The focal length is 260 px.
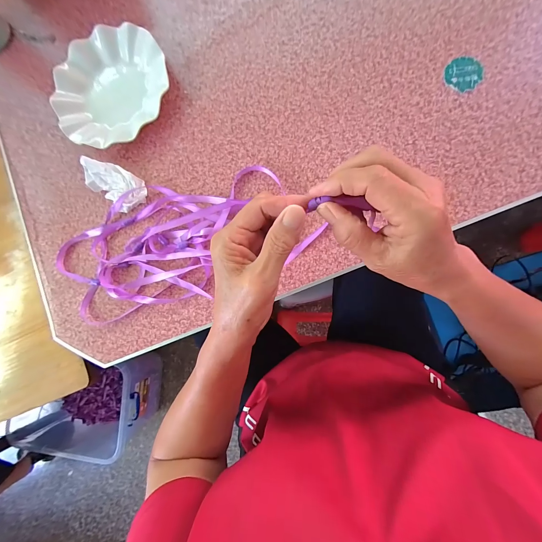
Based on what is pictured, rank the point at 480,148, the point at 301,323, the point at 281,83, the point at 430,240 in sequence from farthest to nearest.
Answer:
the point at 301,323 → the point at 281,83 → the point at 480,148 → the point at 430,240

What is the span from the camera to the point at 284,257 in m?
0.19

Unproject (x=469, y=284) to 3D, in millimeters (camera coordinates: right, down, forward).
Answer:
(159, 11, 206)

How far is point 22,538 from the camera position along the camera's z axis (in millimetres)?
1188

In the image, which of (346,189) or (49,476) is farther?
(49,476)

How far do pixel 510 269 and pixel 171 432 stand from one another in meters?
0.75

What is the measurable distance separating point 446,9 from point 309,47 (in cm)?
18.1

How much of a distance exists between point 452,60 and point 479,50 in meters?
0.04

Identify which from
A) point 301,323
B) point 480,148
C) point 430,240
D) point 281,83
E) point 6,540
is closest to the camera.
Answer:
point 430,240

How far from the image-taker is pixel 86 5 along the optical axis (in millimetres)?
409

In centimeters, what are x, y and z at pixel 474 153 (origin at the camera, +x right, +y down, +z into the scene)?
(25.4, -14.6, 32.0)

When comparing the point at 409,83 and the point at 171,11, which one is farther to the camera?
the point at 171,11

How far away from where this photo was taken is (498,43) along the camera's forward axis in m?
0.32

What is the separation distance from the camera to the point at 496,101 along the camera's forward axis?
31.9cm

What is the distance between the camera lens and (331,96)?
0.35 meters

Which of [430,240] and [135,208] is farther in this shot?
[135,208]

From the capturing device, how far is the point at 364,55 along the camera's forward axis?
0.35 metres

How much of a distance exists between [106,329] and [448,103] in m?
0.56

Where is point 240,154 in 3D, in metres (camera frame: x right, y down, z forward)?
(-0.043, -0.166, 0.364)

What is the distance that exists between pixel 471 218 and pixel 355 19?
31.2 centimetres

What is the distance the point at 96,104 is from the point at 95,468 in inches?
55.96

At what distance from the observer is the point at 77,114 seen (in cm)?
38.4

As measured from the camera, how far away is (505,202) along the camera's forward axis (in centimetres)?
30.9
